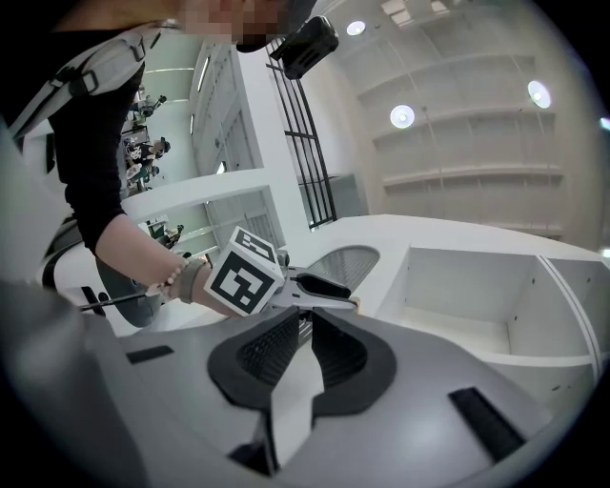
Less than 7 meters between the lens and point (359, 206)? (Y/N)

Y.

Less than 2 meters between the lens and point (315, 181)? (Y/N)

N.

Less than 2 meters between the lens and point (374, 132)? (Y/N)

N.

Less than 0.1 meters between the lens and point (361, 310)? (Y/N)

N.

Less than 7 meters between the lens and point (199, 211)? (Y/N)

Y.

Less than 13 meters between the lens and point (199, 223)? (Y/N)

Y.

